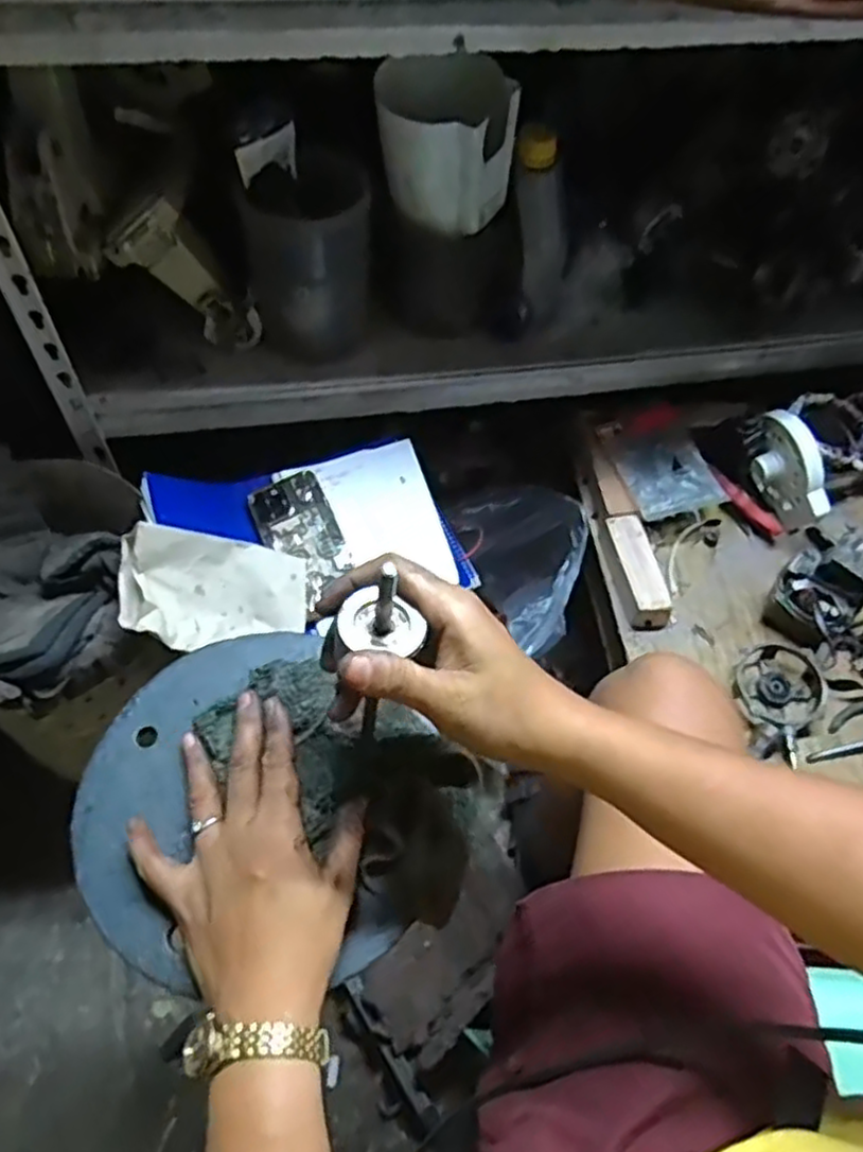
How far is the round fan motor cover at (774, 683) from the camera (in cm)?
76.7
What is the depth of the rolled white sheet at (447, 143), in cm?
75.7
